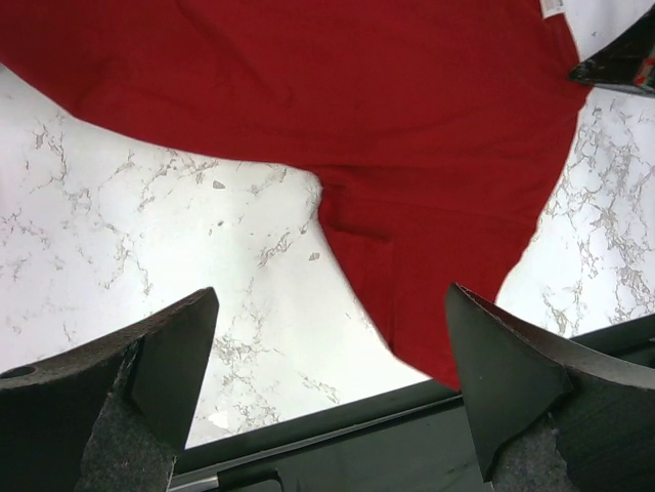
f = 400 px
Please tell me the depth of the point at x=440, y=464 as seen from the camera. Measure in meters. Leave out the unit. 0.384
What distance separates the point at x=4, y=338 from the camera in meters? Leave out the unit. 0.314
am i right that the point at x=247, y=213 is further from camera than the point at x=640, y=275
Write 1 for yes and 0 for no. 0
Work out how far the point at x=4, y=338 is from the point at x=547, y=291. Measure in meters. Leave out the unit. 0.491
